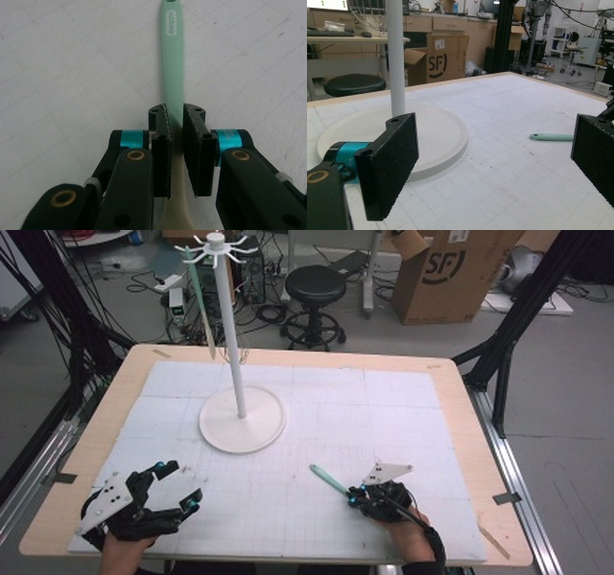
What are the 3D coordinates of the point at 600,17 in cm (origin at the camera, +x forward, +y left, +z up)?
(432.7, -307.1, 214.6)

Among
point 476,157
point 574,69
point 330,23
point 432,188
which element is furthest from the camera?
point 574,69

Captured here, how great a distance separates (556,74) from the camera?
11.465 ft

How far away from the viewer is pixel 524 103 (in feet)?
1.581

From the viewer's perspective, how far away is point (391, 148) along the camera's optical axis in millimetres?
77

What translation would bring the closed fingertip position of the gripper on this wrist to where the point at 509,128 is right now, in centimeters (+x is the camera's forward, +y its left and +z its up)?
(25.3, -7.0, -1.8)

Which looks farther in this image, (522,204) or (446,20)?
(446,20)

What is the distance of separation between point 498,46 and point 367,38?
0.913 meters

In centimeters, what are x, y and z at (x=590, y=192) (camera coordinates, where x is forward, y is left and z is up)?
(23.2, -15.2, -9.0)

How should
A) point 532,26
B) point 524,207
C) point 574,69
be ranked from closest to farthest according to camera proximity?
point 524,207 → point 532,26 → point 574,69

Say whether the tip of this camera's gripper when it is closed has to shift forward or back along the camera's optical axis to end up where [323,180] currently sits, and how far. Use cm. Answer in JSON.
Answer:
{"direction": "back", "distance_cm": 5.2}

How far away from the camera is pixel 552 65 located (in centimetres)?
393.1

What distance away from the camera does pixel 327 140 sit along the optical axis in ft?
0.938

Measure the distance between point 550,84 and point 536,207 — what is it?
559 mm

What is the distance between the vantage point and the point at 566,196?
0.225 meters

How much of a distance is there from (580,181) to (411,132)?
0.792ft

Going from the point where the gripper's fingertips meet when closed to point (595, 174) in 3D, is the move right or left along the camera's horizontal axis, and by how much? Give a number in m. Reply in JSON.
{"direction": "right", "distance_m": 0.037}

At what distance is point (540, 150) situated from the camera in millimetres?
307

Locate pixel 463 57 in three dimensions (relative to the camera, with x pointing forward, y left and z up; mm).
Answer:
(2051, -36, 564)

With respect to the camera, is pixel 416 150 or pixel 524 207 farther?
pixel 524 207

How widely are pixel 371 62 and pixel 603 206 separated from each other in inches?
79.47

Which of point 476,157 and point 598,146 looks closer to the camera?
point 598,146

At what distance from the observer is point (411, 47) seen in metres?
2.656

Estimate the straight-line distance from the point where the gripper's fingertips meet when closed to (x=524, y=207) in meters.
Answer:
0.141

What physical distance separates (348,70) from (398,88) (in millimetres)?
1802

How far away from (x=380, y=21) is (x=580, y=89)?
2.549 meters

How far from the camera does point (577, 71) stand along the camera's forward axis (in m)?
3.761
